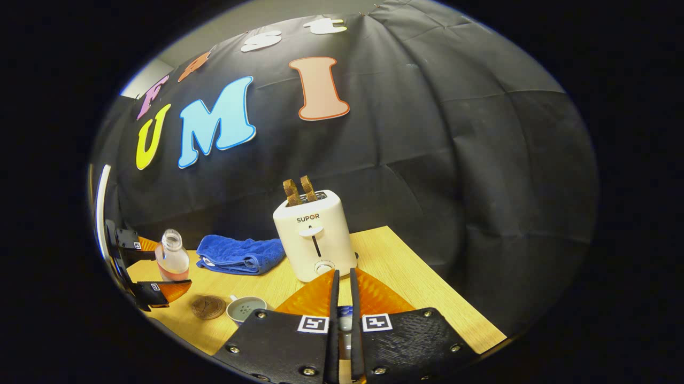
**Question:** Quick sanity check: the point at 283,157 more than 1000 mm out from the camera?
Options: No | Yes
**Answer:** No

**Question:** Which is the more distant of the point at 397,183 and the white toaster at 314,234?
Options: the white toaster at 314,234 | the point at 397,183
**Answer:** the point at 397,183

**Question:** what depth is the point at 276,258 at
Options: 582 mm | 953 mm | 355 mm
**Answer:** 355 mm

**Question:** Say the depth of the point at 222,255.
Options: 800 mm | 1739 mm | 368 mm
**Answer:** 368 mm

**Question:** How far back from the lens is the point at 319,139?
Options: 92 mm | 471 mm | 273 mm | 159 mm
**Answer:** 471 mm

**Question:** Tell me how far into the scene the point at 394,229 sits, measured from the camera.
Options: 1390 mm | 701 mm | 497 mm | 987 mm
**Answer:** 497 mm

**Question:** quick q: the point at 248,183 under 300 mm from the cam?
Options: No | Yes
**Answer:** No

